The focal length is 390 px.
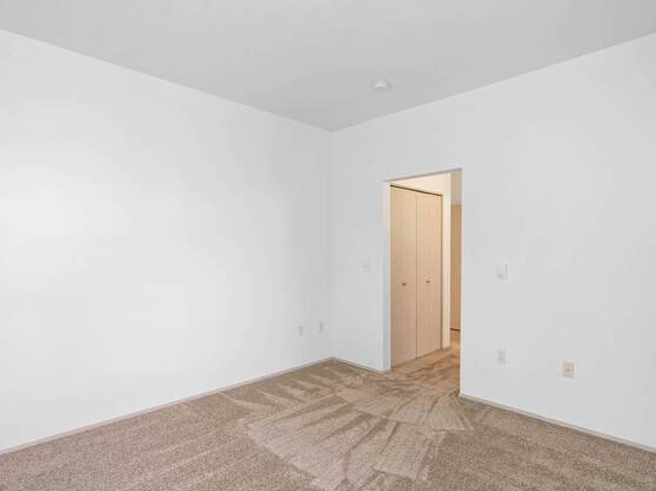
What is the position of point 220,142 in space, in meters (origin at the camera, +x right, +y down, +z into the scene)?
(-1.00, -0.96, 3.62)

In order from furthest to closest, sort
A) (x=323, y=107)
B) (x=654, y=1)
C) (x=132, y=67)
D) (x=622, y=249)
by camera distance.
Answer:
(x=323, y=107)
(x=132, y=67)
(x=622, y=249)
(x=654, y=1)

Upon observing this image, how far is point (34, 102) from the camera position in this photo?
2675mm

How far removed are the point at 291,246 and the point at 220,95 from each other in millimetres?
1650

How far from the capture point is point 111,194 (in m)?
3.00

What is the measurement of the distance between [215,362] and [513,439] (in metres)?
2.51

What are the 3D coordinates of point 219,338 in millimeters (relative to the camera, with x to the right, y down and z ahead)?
(-1005, 859, 3599)

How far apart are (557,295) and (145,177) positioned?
132 inches

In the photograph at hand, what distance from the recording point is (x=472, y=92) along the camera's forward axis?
336 cm

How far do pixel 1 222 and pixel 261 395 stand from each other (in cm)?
232

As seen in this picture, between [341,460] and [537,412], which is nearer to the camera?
[341,460]

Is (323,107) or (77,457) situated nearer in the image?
(77,457)

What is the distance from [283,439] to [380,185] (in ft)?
8.61

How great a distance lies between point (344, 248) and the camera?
4.52 m

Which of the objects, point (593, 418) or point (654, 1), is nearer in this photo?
point (654, 1)

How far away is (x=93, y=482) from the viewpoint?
7.25ft

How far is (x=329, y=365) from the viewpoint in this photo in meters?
4.36

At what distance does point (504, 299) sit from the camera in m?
3.16

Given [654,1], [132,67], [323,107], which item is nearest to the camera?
[654,1]

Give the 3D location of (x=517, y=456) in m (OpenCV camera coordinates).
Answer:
(1.20, 1.34, 2.42)

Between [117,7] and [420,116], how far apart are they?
8.46ft

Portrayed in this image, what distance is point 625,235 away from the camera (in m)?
2.57

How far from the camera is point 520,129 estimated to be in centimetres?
307
